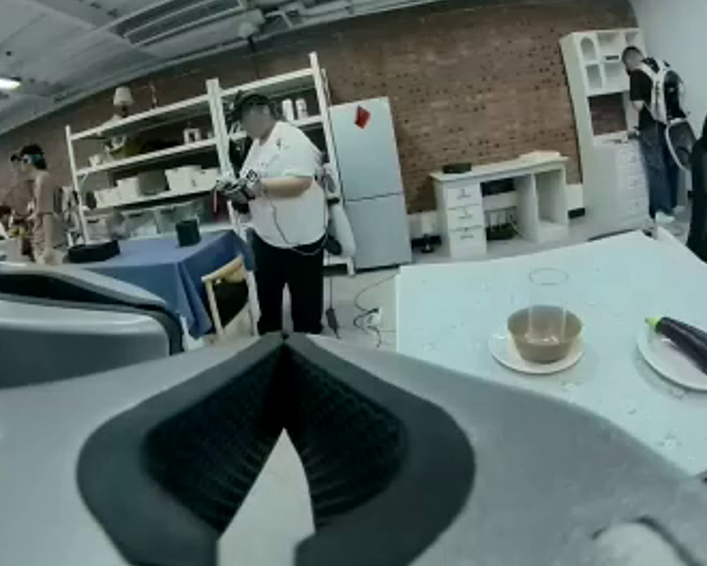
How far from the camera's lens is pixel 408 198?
129.09 inches

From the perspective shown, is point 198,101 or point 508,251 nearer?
point 198,101

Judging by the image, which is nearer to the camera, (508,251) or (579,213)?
(508,251)

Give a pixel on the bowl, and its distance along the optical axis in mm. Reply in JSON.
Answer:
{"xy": [545, 333], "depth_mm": 492}

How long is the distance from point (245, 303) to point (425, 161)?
7.774 ft

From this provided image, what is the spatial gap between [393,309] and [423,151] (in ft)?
5.652

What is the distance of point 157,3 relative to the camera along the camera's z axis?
1.586 metres

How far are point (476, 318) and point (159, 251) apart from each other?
1373 mm

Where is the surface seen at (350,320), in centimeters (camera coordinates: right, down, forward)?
(-1.9, 25.5, 228.2)

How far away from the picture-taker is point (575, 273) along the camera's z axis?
2.403ft

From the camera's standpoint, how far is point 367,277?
290.0 centimetres

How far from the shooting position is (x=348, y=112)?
242.4 cm

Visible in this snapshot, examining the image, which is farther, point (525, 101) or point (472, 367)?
point (525, 101)

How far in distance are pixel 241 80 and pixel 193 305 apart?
2.779 metres

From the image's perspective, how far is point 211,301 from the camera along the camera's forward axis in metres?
1.357

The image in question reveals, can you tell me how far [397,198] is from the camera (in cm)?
271.0

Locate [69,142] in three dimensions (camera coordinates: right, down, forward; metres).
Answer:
(-3.111, -1.345, 2.457)

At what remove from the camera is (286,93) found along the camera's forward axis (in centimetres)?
276.9
